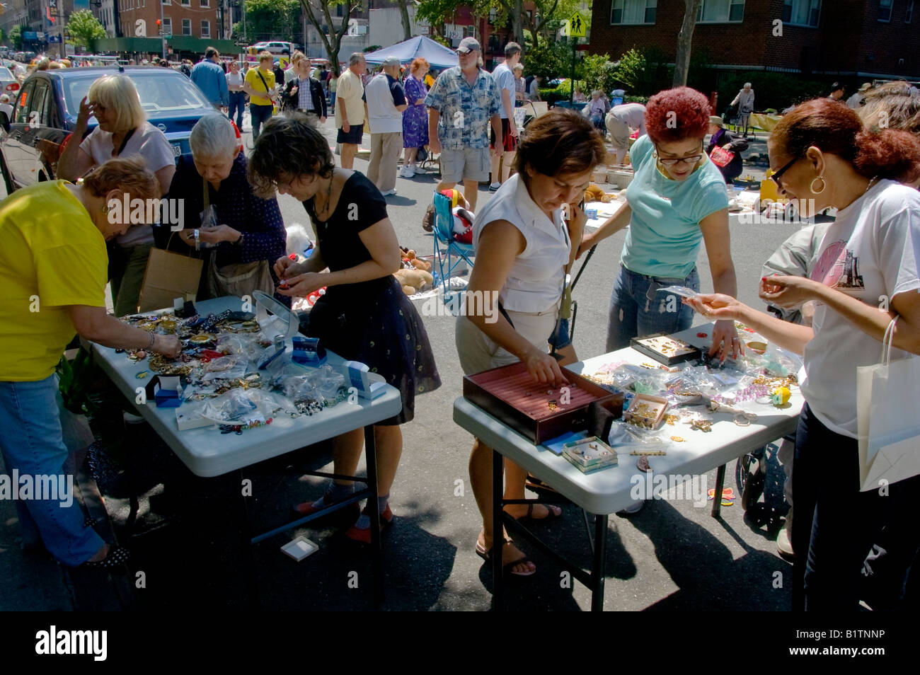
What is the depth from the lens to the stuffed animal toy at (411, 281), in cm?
612.9
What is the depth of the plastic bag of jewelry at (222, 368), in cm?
256.4
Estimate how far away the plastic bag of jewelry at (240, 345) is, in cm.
278.9
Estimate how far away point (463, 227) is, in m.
5.941
